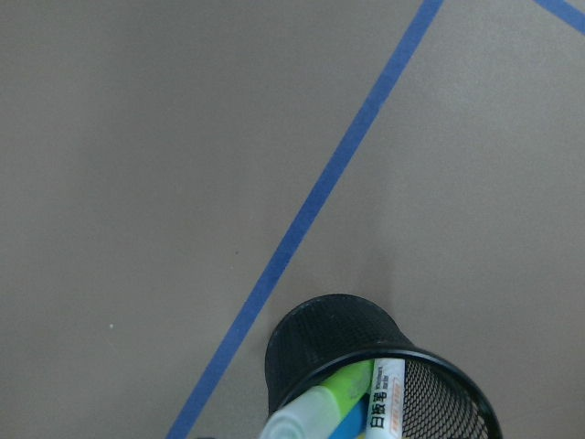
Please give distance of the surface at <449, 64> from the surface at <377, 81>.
0.043 meters
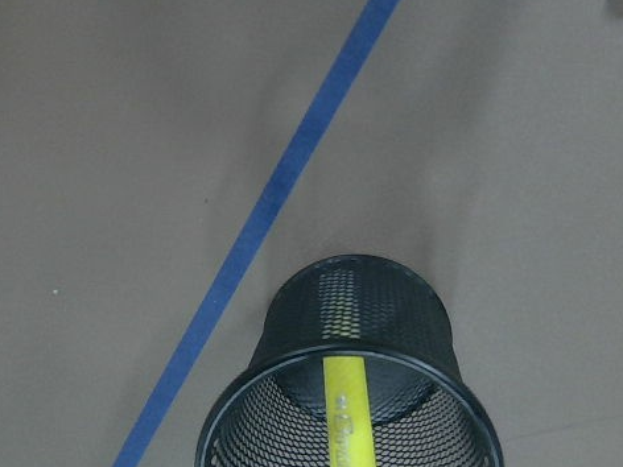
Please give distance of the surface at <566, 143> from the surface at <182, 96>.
0.151 meters
